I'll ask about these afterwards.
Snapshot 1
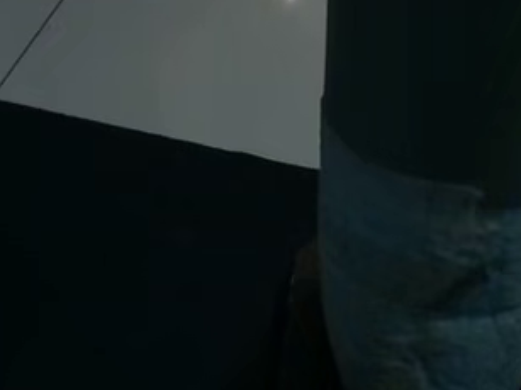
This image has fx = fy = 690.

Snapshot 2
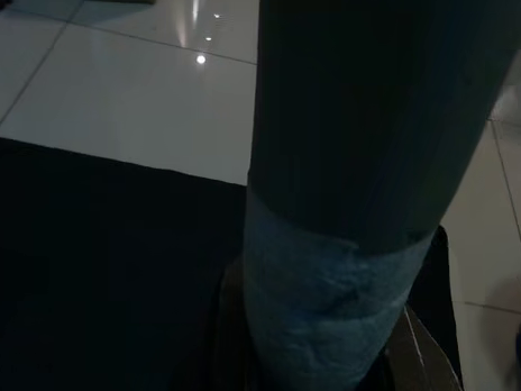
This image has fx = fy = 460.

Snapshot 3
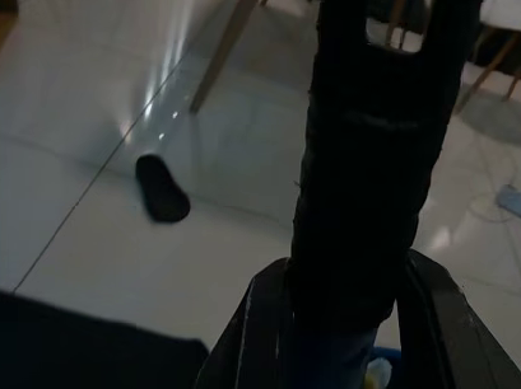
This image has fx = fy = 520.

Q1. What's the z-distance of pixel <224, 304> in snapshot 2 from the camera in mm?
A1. 70

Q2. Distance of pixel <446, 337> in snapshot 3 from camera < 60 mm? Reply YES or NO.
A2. NO.

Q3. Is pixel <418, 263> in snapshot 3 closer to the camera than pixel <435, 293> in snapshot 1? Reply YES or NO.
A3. NO.

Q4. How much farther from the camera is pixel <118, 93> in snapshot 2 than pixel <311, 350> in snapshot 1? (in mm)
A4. 842

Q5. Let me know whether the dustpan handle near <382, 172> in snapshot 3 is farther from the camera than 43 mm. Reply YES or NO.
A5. YES.

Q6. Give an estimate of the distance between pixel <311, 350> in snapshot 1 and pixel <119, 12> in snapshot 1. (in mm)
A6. 965

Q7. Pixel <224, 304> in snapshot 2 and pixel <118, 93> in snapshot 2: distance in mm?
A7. 911

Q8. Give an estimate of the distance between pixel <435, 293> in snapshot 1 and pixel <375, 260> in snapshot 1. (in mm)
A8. 6

